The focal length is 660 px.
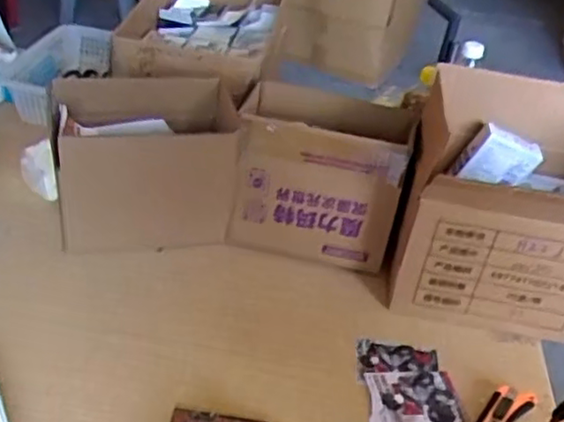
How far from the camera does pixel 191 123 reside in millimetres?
893

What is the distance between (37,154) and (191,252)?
0.27 meters

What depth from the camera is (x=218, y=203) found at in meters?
0.85

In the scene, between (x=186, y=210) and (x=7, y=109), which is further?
(x=7, y=109)

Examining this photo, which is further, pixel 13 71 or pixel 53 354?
pixel 13 71

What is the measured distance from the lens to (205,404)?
27.43 inches

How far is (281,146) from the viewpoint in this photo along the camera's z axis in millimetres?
810

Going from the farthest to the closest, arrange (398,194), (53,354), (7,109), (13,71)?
(13,71)
(7,109)
(398,194)
(53,354)

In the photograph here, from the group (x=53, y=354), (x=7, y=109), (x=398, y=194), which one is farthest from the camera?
(x=7, y=109)

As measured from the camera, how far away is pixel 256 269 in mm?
882

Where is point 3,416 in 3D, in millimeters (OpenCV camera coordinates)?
(-265, 195, 628)

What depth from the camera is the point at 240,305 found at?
2.720 ft

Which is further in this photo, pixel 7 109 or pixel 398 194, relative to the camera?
pixel 7 109

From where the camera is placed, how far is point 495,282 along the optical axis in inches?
31.52

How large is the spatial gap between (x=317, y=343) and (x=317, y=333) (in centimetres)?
1.7

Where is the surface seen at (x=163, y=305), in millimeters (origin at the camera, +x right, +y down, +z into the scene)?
(-145, 115, 811)

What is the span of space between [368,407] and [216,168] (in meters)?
0.33

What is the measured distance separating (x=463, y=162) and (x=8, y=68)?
2.793 ft

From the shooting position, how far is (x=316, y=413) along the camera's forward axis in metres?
0.71

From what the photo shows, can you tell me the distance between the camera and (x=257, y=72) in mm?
911

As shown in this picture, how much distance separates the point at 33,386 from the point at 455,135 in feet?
1.98

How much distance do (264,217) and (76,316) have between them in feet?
0.87

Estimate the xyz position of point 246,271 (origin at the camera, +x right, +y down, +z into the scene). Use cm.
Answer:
(-4.7, 8.0, 87.9)
